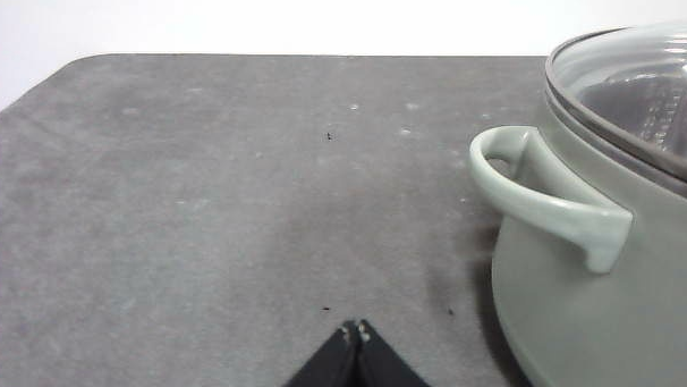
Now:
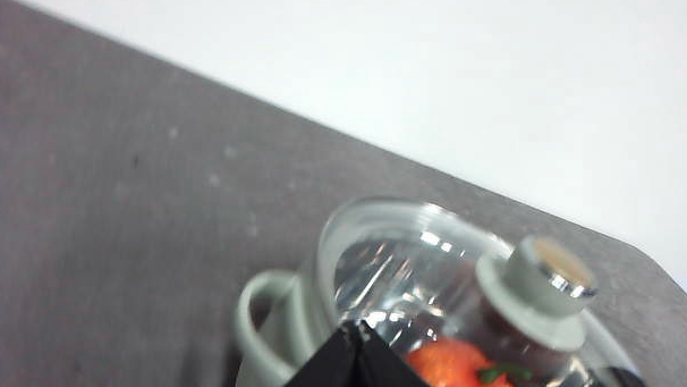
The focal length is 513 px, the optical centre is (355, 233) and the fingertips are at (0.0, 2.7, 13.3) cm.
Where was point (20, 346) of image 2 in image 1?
[271, 300]
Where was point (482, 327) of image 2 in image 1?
out of view
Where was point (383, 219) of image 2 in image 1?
[611, 62]
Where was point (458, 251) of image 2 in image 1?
out of view
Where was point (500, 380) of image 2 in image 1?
out of view
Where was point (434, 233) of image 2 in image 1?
out of view
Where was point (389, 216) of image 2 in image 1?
[617, 54]
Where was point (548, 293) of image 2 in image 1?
out of view
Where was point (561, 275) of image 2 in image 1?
out of view
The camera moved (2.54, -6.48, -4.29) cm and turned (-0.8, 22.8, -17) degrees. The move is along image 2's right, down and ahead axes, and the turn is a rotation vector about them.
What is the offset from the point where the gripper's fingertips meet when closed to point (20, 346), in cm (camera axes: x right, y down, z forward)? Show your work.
Same point in image 1: (271, 300)
Lens distortion: small
With the camera's turn undone = (271, 300) rotated by (0.8, -22.8, 17) degrees = (18, 238)
Parallax in y = 238 - 346 = -108 px
Pixels from centre = 238 - 233 = 5 px
Depth = (focal length * move down - pixels from centre * move ahead) / parallax = (513 * (-6.48) - 5 * (-4.29)) / (-108) = (-3324.24 - (-21.45)) / (-108) = -3302.79 / (-108) = 30.6 cm
Right of the camera: about -19.8 cm
Down from the camera: about 6.7 cm
Offset = (right, down, depth) - fingertips = (-19.8, 6.7, 30.6) - (0.0, 2.7, 13.3) = (-19.8, 4.0, 17.3) cm
Between the fingers? no
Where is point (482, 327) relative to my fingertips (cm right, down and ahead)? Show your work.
Same point in image 1: out of view, so can't triangulate
Depth: about 30.4 cm
Right of the camera = (x - centre x) * depth / focal length = (482 - 355) * 30.4 / 513 = 7.5 cm
Down from the camera = (y - centre y) * depth / focal length = (327 - 233) * 30.4 / 513 = 5.6 cm
Offset = (right, down, depth) - fingertips = (7.5, 5.6, 30.4) - (0.0, 2.7, 13.3) = (7.5, 2.9, 17.1) cm
Between the fingers? no
